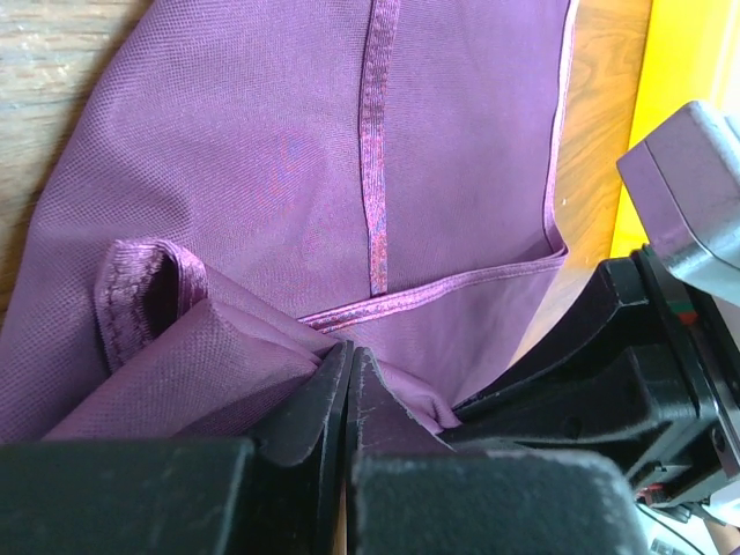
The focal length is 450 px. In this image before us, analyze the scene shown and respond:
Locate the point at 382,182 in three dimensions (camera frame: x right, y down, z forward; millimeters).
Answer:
(2, -34, 153)

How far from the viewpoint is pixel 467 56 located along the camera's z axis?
0.176m

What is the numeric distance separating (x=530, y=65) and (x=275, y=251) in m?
0.176

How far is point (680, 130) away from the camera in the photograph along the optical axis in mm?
109

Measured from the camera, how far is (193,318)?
0.335 ft

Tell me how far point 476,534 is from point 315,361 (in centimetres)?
10.5

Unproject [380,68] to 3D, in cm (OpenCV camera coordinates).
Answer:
(0.1, -6.6, 13.9)

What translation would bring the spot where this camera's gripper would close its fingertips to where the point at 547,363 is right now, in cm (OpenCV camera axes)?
(7.7, 0.9, 3.3)

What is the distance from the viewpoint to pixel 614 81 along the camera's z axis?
0.361 meters

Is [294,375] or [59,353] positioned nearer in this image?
[59,353]

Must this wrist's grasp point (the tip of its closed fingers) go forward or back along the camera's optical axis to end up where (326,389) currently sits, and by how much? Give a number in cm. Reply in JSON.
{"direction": "back", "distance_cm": 4.6}

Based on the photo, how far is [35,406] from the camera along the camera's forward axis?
82mm

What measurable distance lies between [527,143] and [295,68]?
0.540 ft

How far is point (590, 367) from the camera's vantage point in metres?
0.176

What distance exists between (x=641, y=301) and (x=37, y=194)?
164 mm

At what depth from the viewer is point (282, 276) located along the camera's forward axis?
0.126m

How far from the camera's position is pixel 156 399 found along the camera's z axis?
0.092 metres

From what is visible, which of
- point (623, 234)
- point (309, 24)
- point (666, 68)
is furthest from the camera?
point (623, 234)

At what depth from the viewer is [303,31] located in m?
0.113

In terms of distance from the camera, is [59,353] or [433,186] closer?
[59,353]

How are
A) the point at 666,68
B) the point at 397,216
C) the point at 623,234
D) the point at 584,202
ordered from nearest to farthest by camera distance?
the point at 397,216, the point at 584,202, the point at 666,68, the point at 623,234

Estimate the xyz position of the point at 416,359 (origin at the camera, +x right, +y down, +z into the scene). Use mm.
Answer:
(17, 34, 195)

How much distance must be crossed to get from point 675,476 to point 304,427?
6.46 inches

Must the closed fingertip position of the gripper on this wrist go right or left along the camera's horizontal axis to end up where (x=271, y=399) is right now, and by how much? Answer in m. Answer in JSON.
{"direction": "left", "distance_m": 0.018}

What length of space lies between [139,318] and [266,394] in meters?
0.036

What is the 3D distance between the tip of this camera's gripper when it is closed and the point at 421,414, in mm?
65
